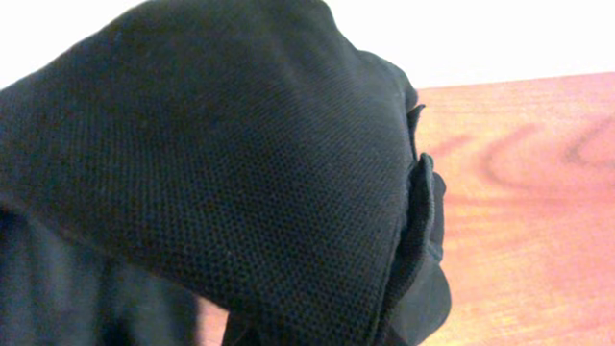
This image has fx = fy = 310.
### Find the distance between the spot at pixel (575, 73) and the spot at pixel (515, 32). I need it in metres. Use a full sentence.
Measured point to point, the spot at pixel (575, 73) and the spot at pixel (515, 32) are 0.167 metres apart.

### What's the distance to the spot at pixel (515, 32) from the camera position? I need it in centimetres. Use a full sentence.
From the lens, the spot at pixel (515, 32) is about 27.8 centimetres away.

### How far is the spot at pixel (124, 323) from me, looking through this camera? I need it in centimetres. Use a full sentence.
The distance from the camera to the spot at pixel (124, 323) is 22.9 centimetres.

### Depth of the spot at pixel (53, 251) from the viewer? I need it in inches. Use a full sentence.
Along the camera's viewing axis, the spot at pixel (53, 251) is 9.3 inches out.

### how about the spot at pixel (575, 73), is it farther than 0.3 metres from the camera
yep

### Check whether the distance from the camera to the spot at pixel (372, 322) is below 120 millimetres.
yep

